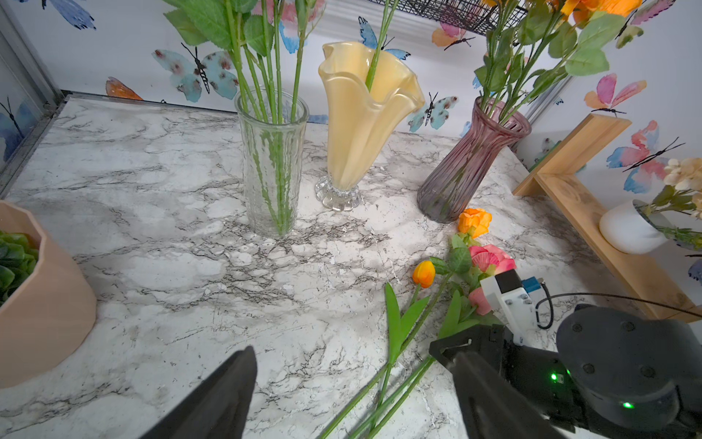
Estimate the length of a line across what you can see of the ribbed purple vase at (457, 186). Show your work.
Physical size ≈ 20.4 cm
Opposite edges: (436, 221), (498, 123)
Apparent size = √((498 - 436)² + (221 - 123)²) = 116 px
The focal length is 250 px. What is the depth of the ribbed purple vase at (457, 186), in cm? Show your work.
Depth = focal length · physical size / apparent size = 250 · 20.4 / 116 = 44.0 cm
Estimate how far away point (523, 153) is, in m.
0.850
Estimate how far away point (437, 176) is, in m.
0.481
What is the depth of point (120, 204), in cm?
36.4
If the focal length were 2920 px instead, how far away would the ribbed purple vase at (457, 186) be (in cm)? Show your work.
Depth = focal length · physical size / apparent size = 2920 · 20.4 / 116 = 513.5 cm
